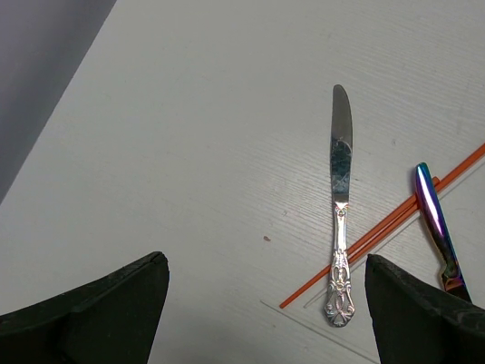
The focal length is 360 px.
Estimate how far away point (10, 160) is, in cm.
35.6
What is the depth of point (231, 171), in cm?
34.3
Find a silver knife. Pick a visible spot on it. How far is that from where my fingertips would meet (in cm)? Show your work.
Where the fingertips would meet: at (264, 261), depth ≈ 14.9 cm
Silver knife: at (340, 309), depth ≈ 31.5 cm
Ahead = object depth − fingertip depth = 31.5 − 14.9 = 16.6 cm
Right of the fingertips ≈ 6.1 cm
Down from the fingertips ≈ 6.1 cm
Straight-line distance = √(ahead² + right² + down²) = √(16.6² + 6.1² + 6.1²) = 18.7 cm
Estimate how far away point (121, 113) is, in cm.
35.5
